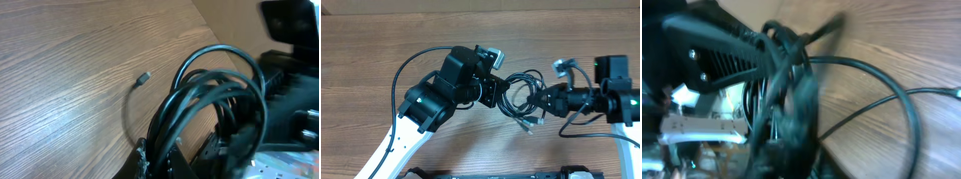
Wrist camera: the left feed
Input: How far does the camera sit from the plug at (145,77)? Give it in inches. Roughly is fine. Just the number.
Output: 20
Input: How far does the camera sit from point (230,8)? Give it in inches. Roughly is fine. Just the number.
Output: 29
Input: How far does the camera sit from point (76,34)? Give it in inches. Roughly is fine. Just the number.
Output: 17
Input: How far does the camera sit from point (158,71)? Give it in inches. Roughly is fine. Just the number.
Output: 22
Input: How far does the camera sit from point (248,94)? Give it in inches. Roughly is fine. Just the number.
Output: 5
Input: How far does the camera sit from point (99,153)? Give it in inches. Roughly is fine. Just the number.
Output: 15
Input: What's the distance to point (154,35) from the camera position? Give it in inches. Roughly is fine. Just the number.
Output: 23
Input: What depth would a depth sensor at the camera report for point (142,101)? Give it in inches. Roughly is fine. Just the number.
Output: 19
